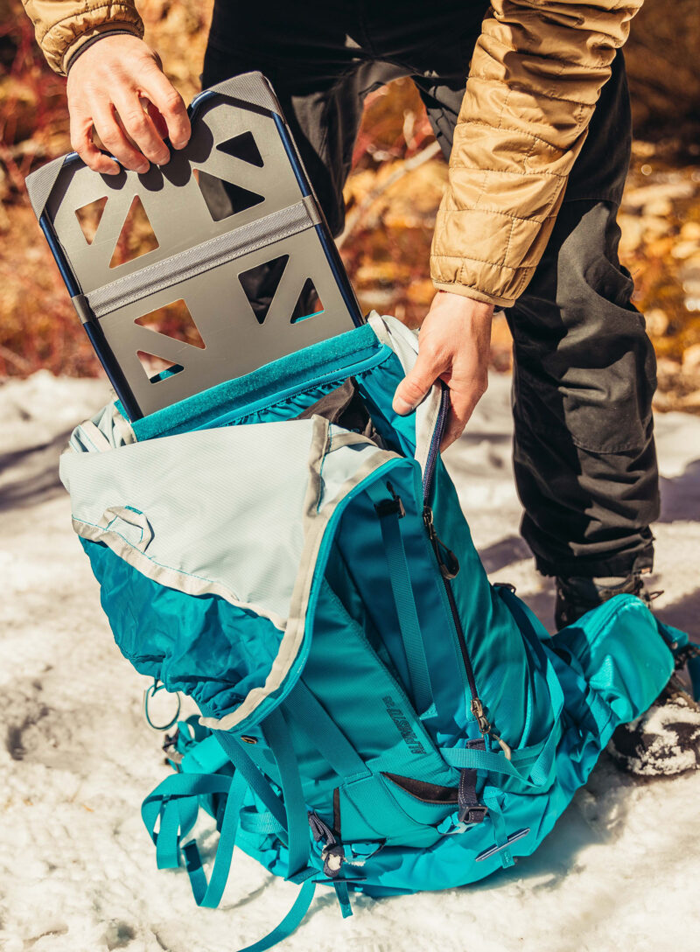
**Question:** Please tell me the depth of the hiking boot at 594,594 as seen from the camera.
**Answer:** 112.4 centimetres

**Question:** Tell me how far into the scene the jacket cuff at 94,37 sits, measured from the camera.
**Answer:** 89.9 centimetres

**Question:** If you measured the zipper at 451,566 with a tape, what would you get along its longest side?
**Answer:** 32.2 centimetres

